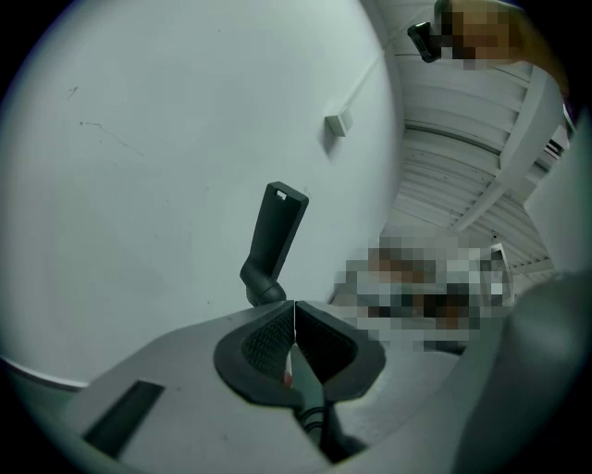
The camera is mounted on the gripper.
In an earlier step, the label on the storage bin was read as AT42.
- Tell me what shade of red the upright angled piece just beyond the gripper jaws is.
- It's black, not red
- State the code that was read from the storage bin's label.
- The code on the storage bin's label was AT42.
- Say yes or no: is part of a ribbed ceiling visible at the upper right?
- Yes, part of a ribbed ceiling is visible at the upper right.
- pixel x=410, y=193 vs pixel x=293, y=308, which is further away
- pixel x=410, y=193
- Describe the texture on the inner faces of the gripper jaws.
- A fine, bumpy grid
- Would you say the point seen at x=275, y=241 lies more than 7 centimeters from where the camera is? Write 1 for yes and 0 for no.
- 1
